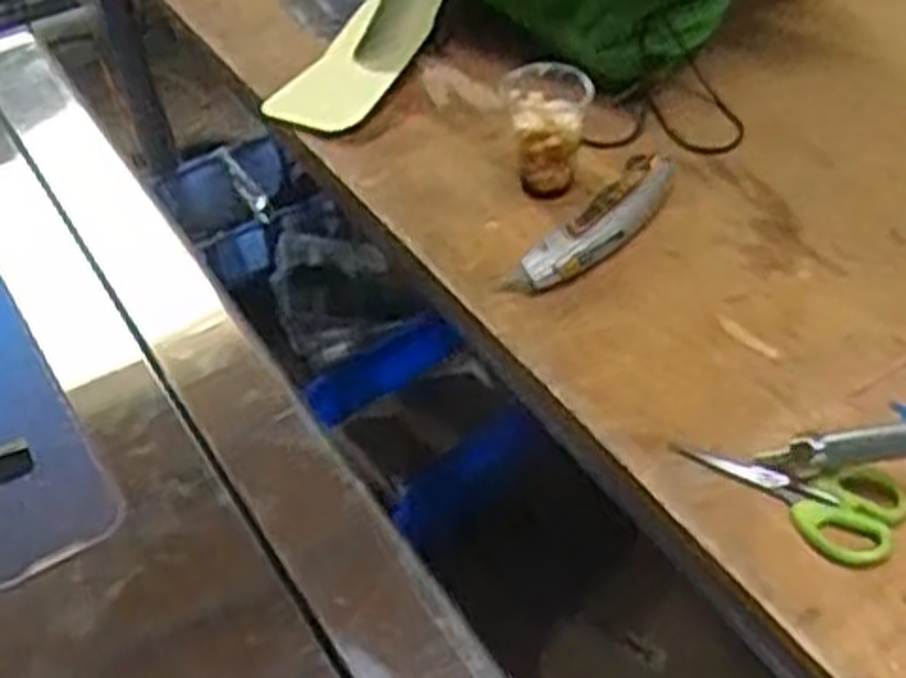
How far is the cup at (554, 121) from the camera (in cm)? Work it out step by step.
Opposite edges: (539, 61), (564, 193)
Real span across the line of sight ≈ 9.6 cm
Apparent span = √((564 − 539)² + (193 − 61)²) = 134 px
Focal length ≈ 1140 px
Depth = focal length × real span ÷ apparent span = 1140 × 9.6 ÷ 134 = 81.7 cm
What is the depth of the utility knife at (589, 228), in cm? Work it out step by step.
Opposite edges: (526, 293), (671, 164)
Real span across the line of sight ≈ 13.4 cm
Apparent span = √((671 − 526)² + (293 − 164)²) = 194 px
Depth = focal length × real span ÷ apparent span = 1140 × 13.4 ÷ 194 = 78.7 cm
